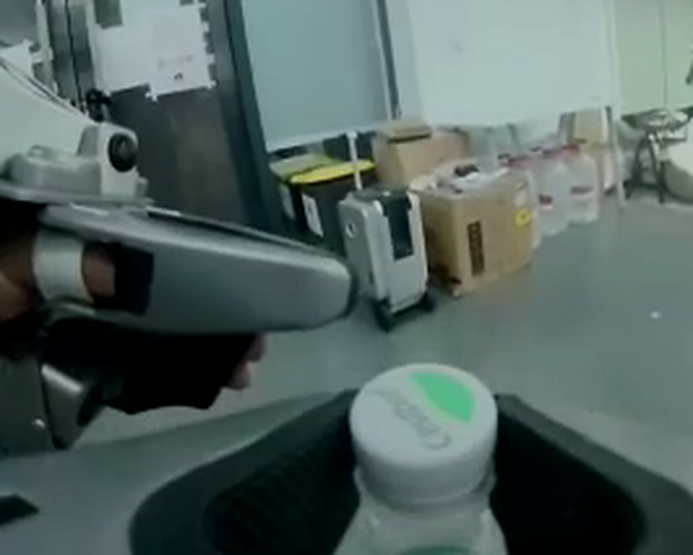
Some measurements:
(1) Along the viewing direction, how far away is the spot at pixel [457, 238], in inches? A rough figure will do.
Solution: 64
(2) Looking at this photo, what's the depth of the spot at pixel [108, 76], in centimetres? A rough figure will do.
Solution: 172
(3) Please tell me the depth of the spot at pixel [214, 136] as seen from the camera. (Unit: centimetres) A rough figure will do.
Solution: 205
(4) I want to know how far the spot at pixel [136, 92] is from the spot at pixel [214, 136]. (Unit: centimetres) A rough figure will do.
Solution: 47
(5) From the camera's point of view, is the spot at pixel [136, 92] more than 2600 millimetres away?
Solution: no
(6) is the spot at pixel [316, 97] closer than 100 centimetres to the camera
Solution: no
